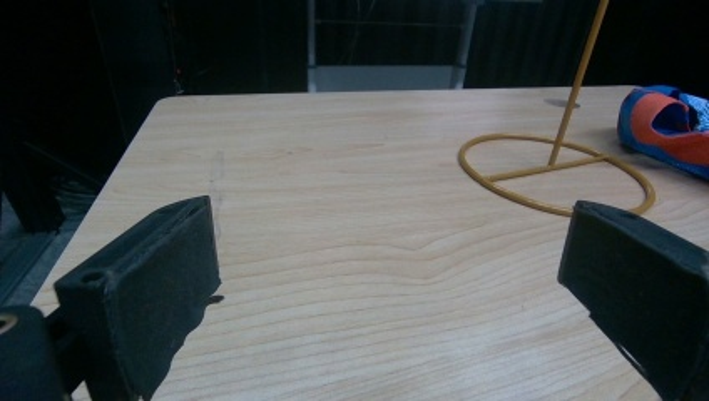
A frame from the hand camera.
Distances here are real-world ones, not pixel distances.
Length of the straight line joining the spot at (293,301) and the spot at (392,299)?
Approximately 5.1 cm
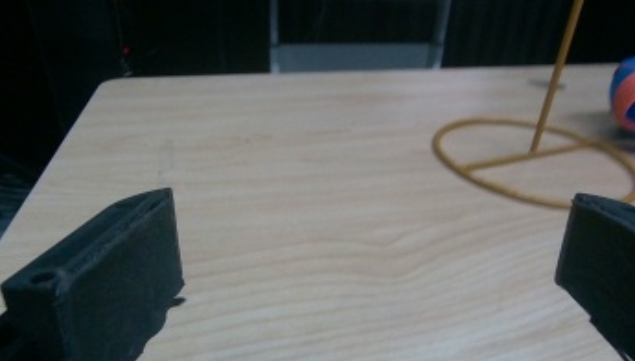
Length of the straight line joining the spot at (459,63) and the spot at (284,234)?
Approximately 233.2 cm
